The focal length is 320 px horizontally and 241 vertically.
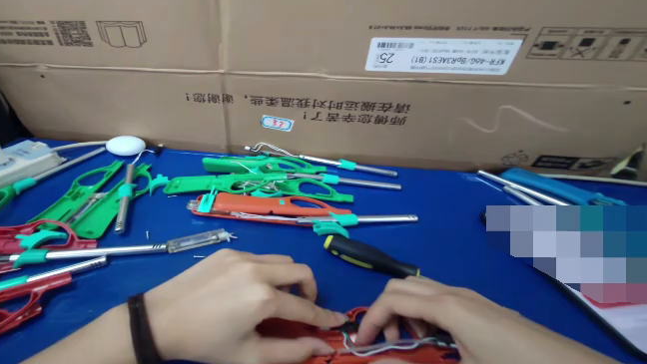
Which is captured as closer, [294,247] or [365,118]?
[294,247]

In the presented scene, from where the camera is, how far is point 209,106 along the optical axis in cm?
40.0

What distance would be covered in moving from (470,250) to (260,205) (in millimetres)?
219

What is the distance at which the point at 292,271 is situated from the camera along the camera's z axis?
0.830 feet

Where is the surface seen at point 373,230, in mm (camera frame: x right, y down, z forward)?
(48, 63, 379)

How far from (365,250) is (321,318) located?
0.312 ft

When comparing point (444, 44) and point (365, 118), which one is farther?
point (365, 118)

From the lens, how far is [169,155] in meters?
0.453

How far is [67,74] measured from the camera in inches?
13.77

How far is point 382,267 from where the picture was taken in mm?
329

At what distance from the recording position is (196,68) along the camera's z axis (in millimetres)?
348

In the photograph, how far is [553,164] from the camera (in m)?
0.502

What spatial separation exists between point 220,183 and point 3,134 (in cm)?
40.4

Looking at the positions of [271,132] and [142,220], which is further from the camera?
[271,132]

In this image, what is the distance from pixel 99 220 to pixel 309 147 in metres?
0.286

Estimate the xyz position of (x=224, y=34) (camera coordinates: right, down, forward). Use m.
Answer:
(-0.108, -0.218, 0.312)

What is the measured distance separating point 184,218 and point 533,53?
0.436 meters

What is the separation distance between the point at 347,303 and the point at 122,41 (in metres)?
0.432

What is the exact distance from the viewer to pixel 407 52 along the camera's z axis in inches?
13.27

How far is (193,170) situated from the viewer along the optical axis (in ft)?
1.392

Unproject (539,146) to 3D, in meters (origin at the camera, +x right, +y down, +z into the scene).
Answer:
(0.270, -0.068, 0.472)
